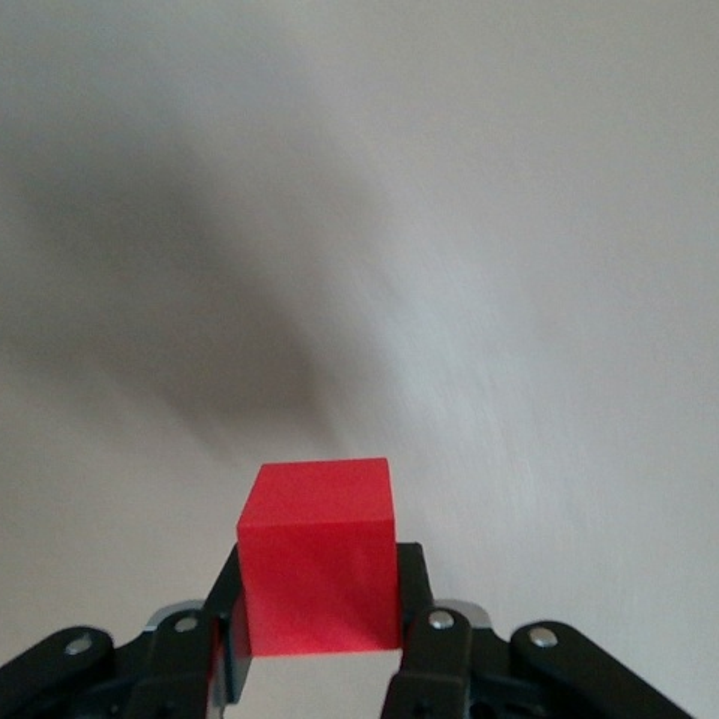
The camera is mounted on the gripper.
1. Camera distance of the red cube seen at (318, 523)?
The camera is separated from the red cube seen at (318, 523) by 12.4 cm.
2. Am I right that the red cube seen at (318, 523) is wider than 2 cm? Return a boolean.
true
